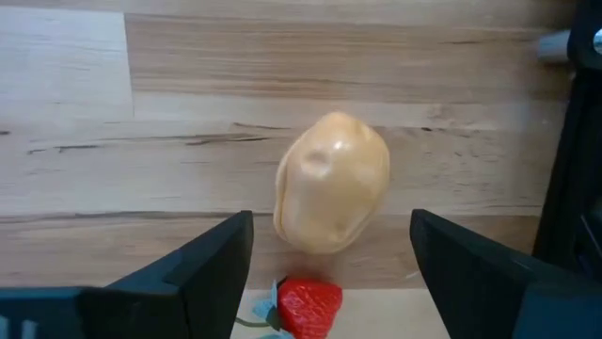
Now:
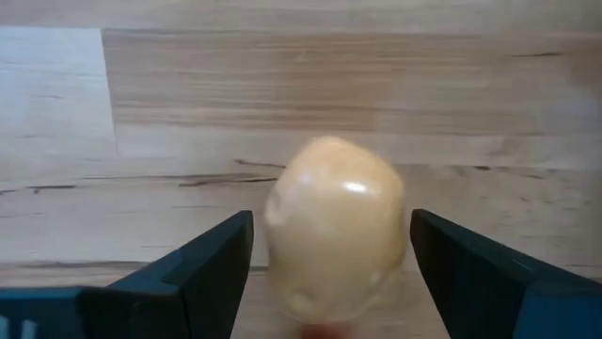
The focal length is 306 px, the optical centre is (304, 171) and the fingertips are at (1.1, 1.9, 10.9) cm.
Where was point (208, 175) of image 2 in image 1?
[210, 135]
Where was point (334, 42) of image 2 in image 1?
[313, 29]
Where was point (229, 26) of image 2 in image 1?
[231, 14]
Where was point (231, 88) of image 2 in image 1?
[231, 63]
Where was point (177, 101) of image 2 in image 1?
[186, 73]
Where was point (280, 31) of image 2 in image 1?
[272, 19]
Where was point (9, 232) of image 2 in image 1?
[36, 187]
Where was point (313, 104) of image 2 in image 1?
[296, 78]
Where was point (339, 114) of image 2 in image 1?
[316, 86]
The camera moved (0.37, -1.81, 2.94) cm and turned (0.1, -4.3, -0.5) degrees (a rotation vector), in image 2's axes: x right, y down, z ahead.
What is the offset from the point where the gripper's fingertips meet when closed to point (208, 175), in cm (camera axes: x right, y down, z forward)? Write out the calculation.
Match in image 1: (210, 135)
Lens distortion: small
With the camera's turn undone = (210, 135) rotated by (-0.1, 4.3, 0.5) degrees = (235, 136)
Shift in y = 136 - 175 = -39 px
Pixels from centre = 136 - 171 = -35 px
Depth = (focal length * move down - pixels from centre * move ahead) / shift = (306 * (-1.81) - (-35) * 2.94) / (-39) = (-553.86 - (-102.9)) / (-39) = -450.96 / (-39) = 11.6 cm
Right of the camera = (x - centre x) * depth / focal length = (208 - 304) * 11.6 / 306 = -3.6 cm
Down from the camera = (y - centre y) * depth / focal length = (175 - 171) * 11.6 / 306 = 0.2 cm
From the fingertips = (right, down, depth) - fingertips = (-3.6, 0.2, 11.6) - (1.1, 1.9, 10.9) = (-4.7, -1.7, 0.7) cm
Between the fingers? maybe
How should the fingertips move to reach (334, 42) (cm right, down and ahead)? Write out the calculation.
Match in image 1: (313, 29)
Lens distortion: small
With the camera's turn undone = (313, 29) rotated by (-0.1, 4.3, 0.5) degrees = (337, 29)
Shift in y = 29 - 42 = -13 px
Pixels from centre = 29 - 171 = -142 px
Depth = (focal length * move down - pixels from centre * move ahead) / shift = (306 * (-1.81) - (-142) * 2.94) / (-13) = (-553.86 - (-417.48)) / (-13) = -136.38 / (-13) = 10.5 cm
Right of the camera = (x - centre x) * depth / focal length = (334 - 304) * 10.5 / 306 = 1.0 cm
Down from the camera = (y - centre y) * depth / focal length = (42 - 171) * 10.5 / 306 = -4.4 cm
From the fingertips = (right, down, depth) - fingertips = (1.0, -4.4, 10.5) - (1.1, 1.9, 10.9) = (-0.1, -6.3, -0.4) cm
Between the fingers? no
